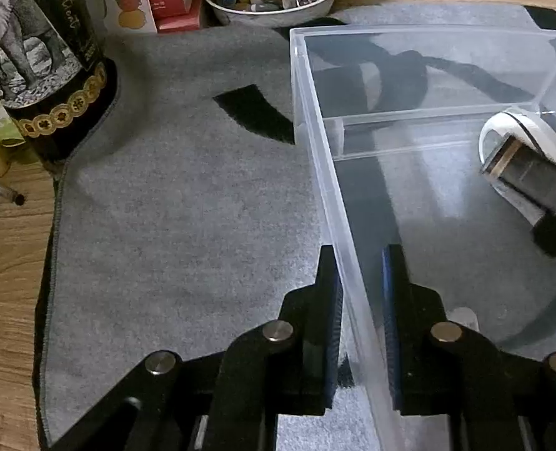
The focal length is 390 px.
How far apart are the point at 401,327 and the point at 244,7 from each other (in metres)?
0.23

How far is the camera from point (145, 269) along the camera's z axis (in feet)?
0.62

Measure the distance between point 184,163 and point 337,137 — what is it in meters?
0.09

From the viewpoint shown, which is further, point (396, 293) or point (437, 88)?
point (437, 88)

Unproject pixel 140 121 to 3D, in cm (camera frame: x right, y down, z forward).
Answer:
(-8.6, -5.9, 21.9)

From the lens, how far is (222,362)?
0.07 meters

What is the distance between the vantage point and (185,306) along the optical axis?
17.7 centimetres

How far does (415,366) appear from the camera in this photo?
72mm

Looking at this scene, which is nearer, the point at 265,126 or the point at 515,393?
the point at 515,393

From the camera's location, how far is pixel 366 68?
0.17m

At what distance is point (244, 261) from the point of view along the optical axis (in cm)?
18.5

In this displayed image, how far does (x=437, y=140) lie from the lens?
0.21 meters

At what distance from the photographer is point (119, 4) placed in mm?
203

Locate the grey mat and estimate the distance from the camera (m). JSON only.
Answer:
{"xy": [176, 195], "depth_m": 0.204}

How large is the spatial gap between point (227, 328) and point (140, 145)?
0.12 m

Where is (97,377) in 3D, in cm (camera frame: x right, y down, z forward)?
(-9.1, 7.6, 16.4)

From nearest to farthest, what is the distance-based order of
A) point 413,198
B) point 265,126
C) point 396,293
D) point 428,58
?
point 396,293 → point 428,58 → point 413,198 → point 265,126

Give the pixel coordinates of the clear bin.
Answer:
(488,58)

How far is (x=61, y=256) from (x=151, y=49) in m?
0.14
